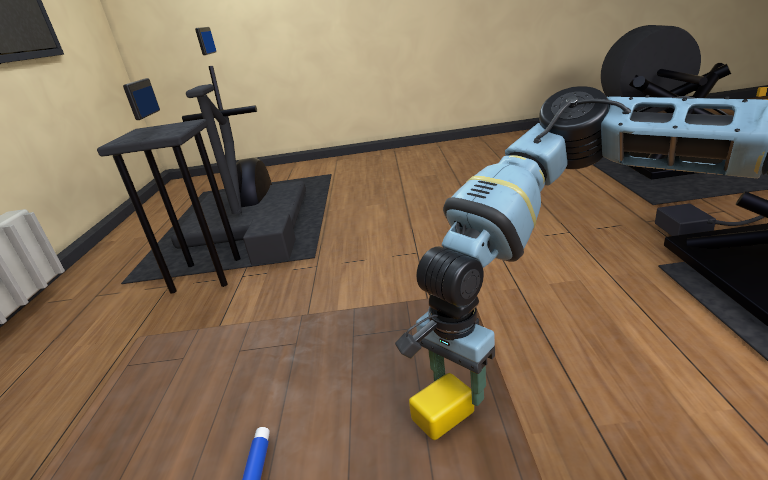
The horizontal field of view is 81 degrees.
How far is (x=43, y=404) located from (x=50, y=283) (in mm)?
1397

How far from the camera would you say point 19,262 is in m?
2.680

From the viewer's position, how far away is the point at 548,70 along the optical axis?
15.823ft

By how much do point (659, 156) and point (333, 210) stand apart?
2.509m

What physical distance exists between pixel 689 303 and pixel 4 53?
4.498m

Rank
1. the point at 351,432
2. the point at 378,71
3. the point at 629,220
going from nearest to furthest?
the point at 351,432
the point at 629,220
the point at 378,71

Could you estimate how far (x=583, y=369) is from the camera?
180.0 centimetres

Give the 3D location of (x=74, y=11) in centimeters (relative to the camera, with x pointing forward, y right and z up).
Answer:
(395.8, -273.3, 201.8)

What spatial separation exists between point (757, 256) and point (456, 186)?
6.705ft

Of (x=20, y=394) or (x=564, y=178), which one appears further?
(x=564, y=178)

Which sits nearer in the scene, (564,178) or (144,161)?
(564,178)

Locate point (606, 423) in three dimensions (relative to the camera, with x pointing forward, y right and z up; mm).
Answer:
(1569, 779, -642)

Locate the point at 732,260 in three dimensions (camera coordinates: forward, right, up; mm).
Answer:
(2183, 1697, -100)

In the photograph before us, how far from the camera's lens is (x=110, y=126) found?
13.968 ft

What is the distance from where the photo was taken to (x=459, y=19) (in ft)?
14.978

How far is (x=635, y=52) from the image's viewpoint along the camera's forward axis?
3.641m

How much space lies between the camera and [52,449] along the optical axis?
179.5 cm

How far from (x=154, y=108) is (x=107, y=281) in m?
1.310

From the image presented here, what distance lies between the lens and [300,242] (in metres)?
3.144

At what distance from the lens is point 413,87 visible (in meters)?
4.848

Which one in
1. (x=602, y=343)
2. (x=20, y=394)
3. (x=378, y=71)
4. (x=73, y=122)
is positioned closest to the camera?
(x=602, y=343)

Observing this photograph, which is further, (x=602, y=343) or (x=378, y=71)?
(x=378, y=71)

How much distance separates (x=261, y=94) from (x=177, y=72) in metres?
0.873
